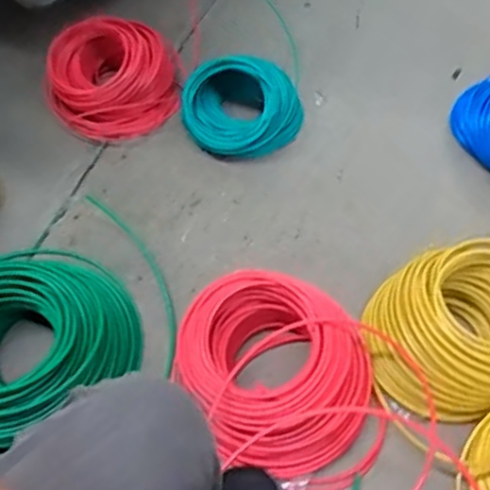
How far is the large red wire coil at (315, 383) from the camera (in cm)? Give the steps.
Endpoints: (278, 272), (278, 479)
True size: about 28.1 cm
Size in the image = 479 - 272 = 207 px
Focal length: about 660 px
Distance from the camera = focal length * true size / size in the image = 660 * 28.1 / 207 = 89.6 cm
